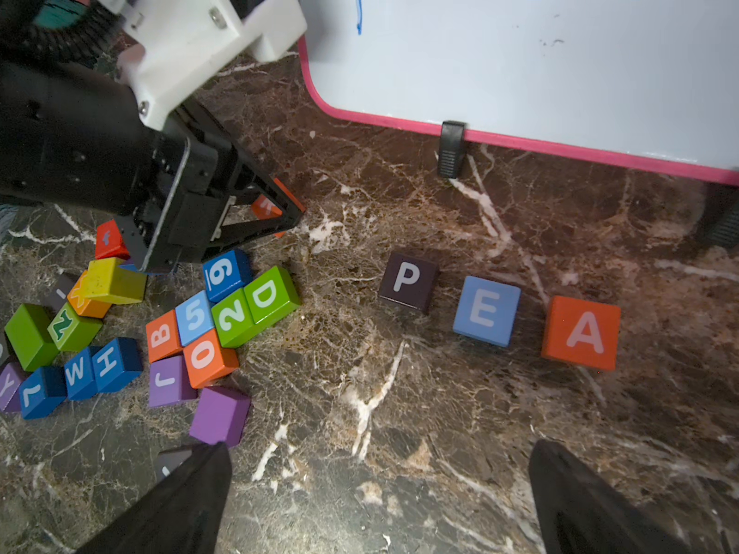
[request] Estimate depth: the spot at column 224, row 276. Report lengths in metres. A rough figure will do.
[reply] The camera is 0.23 metres from the spot at column 224, row 276.
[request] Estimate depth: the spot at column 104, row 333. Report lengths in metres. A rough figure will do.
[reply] The camera is 0.28 metres from the spot at column 104, row 333.
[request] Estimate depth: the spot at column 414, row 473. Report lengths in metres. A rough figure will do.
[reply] The camera is 0.17 metres from the spot at column 414, row 473.
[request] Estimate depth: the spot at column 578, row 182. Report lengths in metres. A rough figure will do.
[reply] The camera is 0.19 metres from the spot at column 578, row 182.
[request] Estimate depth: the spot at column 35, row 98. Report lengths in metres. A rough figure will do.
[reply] The camera is 0.11 metres from the spot at column 35, row 98.
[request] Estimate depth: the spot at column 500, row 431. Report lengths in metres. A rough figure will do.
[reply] The camera is 0.17 metres from the spot at column 500, row 431.
